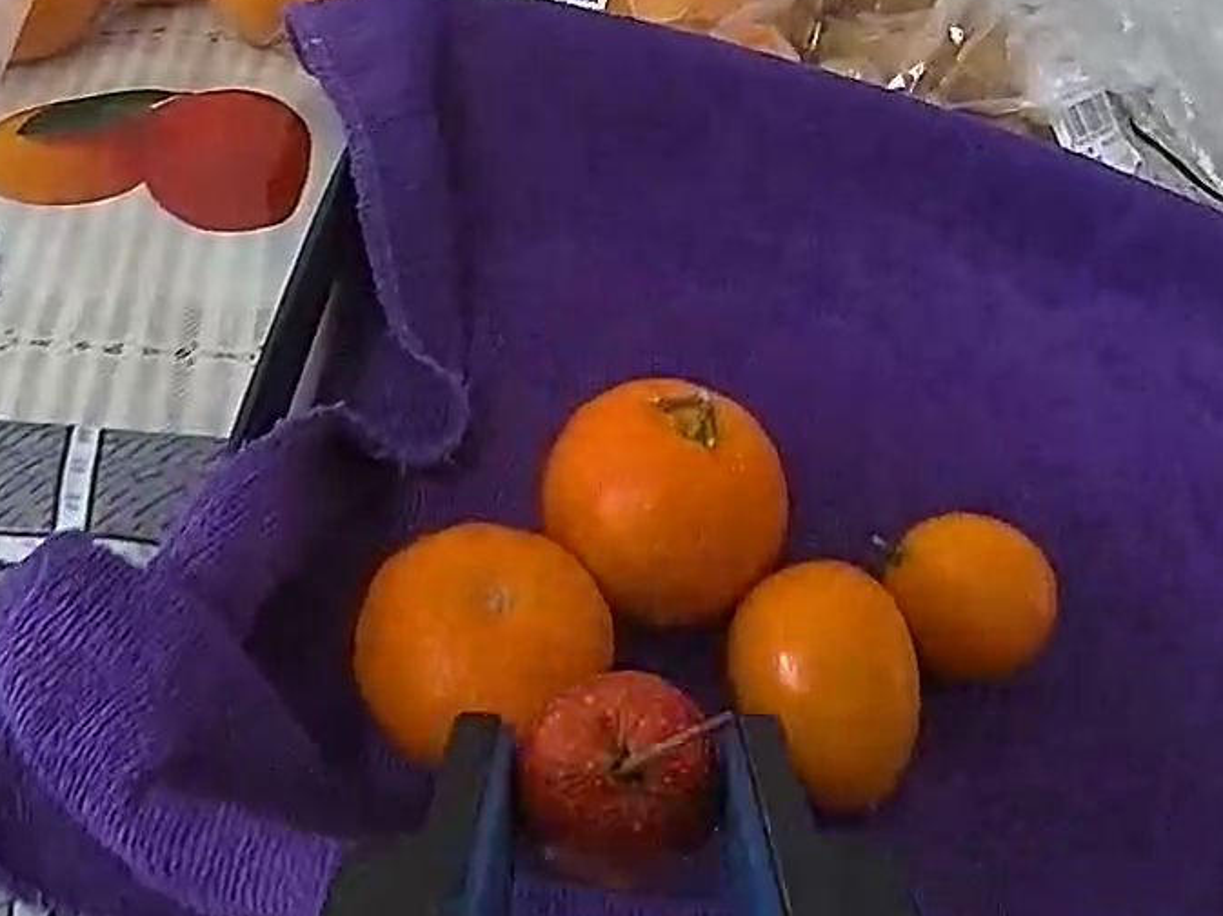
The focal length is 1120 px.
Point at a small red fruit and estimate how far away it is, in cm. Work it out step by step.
Location: (620, 780)
Endpoints: (617, 669), (617, 873)
Span in pixels = 873 - 669 = 204 px
Physical span ≈ 2.2 cm
Distance from the camera = focal length · physical span / span in pixels = 1120 · 2.2 / 204 = 12.1 cm
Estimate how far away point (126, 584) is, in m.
0.133
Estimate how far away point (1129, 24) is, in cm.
30.7
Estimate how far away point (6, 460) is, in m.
0.181
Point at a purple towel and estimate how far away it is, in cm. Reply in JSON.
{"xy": [907, 295], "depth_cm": 27.0}
